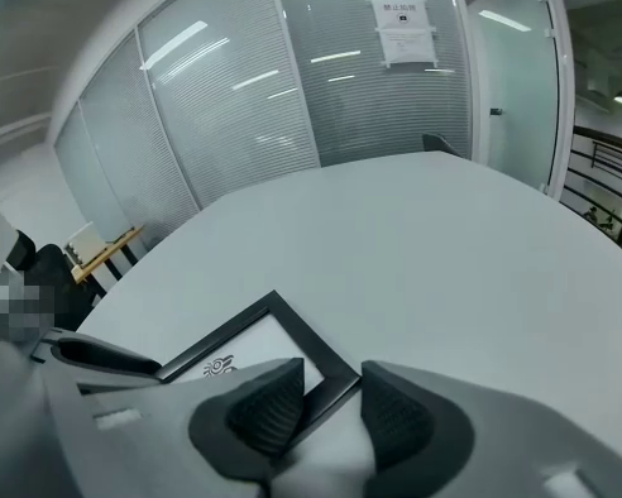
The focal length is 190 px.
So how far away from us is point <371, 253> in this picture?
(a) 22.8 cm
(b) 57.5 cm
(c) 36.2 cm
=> a
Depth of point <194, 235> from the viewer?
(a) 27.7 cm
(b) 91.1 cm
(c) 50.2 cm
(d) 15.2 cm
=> c
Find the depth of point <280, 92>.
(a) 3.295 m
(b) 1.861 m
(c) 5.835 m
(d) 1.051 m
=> d
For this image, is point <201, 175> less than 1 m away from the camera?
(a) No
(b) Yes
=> a
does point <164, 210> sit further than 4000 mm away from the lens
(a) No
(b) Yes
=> a
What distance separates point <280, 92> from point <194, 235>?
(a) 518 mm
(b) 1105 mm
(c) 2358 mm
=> b
